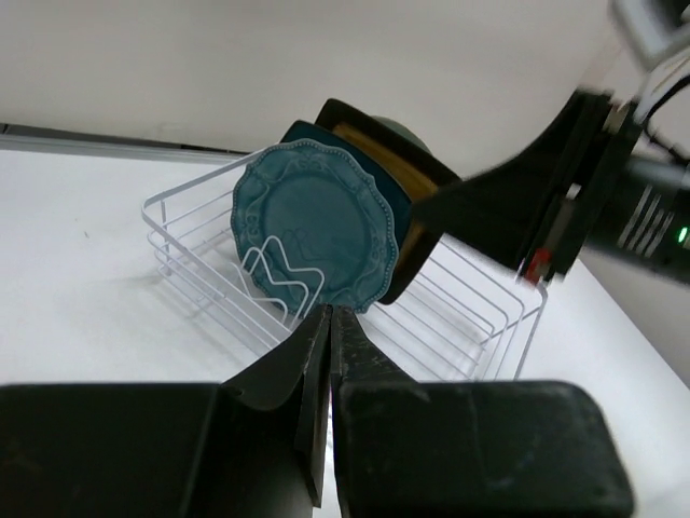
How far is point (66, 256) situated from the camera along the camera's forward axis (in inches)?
18.32

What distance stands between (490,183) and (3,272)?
47.7cm

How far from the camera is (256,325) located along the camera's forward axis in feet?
1.611

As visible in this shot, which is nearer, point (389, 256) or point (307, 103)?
point (389, 256)

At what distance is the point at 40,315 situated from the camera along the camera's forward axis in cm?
41.2

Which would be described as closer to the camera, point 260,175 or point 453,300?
point 260,175

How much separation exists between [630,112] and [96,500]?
0.231 meters

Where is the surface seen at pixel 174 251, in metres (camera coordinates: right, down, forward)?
(-0.216, -0.016, 0.521)

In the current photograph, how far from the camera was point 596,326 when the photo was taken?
0.727 m

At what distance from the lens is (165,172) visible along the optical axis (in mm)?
610

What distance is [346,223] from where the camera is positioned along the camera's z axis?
43.8cm

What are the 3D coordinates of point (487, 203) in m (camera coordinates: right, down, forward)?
(0.081, -0.036, 0.245)

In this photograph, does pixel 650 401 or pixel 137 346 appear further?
pixel 650 401

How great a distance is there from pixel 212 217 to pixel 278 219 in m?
0.160

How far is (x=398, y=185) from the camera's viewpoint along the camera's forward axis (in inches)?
16.36

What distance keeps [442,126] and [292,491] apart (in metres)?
0.843

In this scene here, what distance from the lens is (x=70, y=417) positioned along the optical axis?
1.28 inches

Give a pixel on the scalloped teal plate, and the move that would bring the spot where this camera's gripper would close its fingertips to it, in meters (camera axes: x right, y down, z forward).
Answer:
(315, 227), offset (-0.029, -0.057, 0.305)
